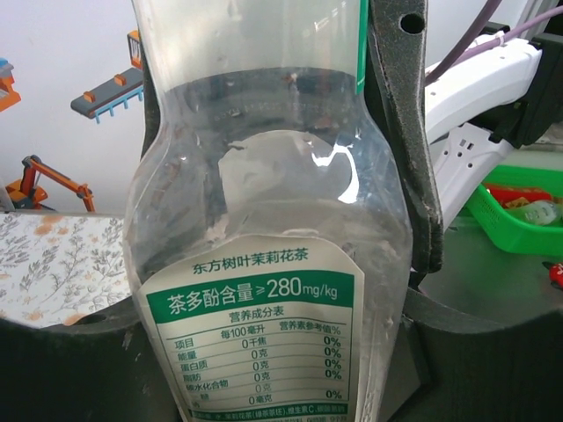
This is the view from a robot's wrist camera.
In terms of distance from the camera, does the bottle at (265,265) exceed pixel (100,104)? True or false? false
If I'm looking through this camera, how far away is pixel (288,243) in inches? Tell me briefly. Along the camera's viewing axis, pixel (288,243) is 2.5 inches out.
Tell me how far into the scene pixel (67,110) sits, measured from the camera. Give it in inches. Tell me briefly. The z-distance from the camera to pixel (67,110) is 25.7 inches.
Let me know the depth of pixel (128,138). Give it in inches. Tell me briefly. Relative to the camera, pixel (128,138) sits at a depth of 27.3 inches.
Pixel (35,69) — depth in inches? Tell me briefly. Pixel (35,69) is at a depth of 23.9 inches.
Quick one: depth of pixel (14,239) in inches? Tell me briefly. The depth of pixel (14,239) is 25.3 inches.
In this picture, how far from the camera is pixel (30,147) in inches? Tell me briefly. From the viewpoint of this photo, pixel (30,147) is 27.2 inches away.
